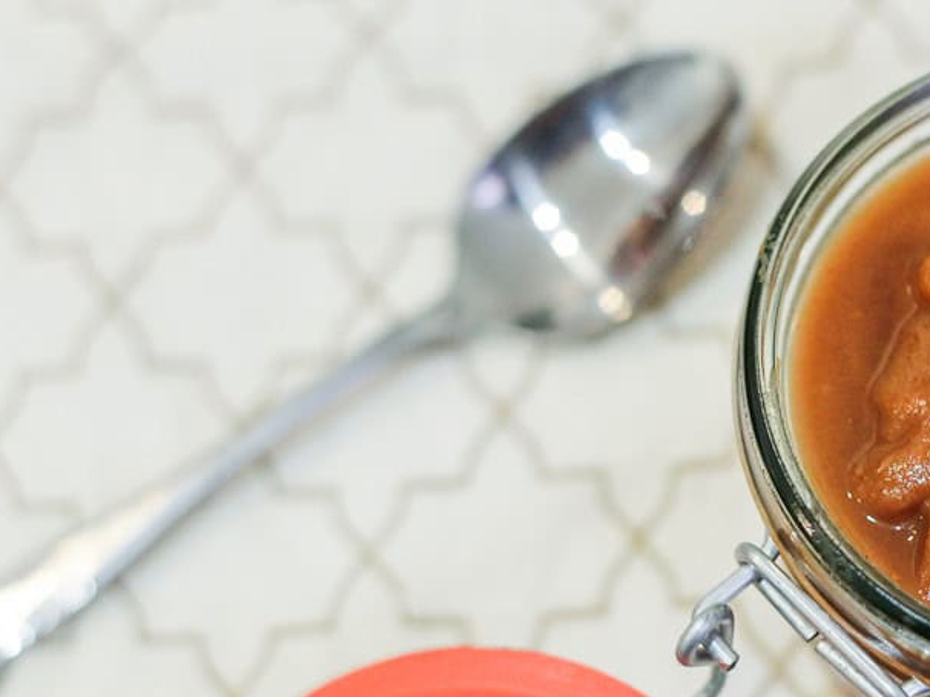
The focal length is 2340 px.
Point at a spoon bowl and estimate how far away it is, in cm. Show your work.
Position in the image: (599, 197)
Endpoints: (470, 317), (728, 68)
Span in the image = √((728 - 470)² + (317 - 68)²) = 359 px
Real span ≈ 5.0 cm
Distance = focal length · real span / span in the image = 2340 · 5.0 / 359 = 32.6 cm
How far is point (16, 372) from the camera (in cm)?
33.3
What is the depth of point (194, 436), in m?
0.329
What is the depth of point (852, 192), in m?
0.280
